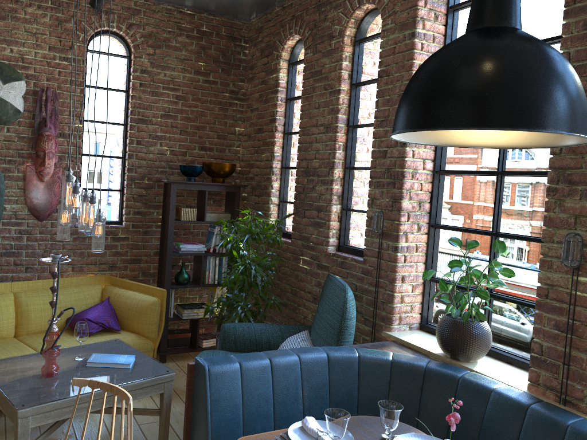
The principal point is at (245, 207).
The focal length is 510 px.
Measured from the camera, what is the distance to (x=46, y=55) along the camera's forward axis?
4294mm

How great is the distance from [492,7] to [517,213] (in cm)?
166

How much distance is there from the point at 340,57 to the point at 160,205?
7.14 feet

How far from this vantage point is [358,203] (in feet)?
12.1

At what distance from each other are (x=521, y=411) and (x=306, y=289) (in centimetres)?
197

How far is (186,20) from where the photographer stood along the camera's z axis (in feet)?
15.8

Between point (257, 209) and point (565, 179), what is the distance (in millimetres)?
2903

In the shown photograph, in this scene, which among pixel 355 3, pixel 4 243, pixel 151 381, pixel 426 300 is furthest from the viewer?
pixel 4 243

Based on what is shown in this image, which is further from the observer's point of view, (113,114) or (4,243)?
(113,114)

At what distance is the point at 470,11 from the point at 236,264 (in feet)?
8.86

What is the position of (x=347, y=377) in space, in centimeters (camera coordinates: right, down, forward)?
(54, 89, 265)

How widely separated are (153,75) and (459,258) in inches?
123

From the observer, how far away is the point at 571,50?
223 centimetres

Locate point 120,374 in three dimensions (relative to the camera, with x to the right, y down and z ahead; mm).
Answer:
(-741, 997, 3006)

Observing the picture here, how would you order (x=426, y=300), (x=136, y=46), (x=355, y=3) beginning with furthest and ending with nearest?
(x=136, y=46), (x=355, y=3), (x=426, y=300)

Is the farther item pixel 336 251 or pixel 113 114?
pixel 113 114

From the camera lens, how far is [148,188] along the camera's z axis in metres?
4.78

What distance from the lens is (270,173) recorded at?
4602 mm

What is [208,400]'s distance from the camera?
2.34 meters

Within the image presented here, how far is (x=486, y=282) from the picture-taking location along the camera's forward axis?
2888 mm

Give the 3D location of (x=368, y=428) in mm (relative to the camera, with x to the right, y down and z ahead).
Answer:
(540, 965, 2203)

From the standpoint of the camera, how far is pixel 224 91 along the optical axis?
505 cm

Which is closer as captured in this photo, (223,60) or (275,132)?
(275,132)
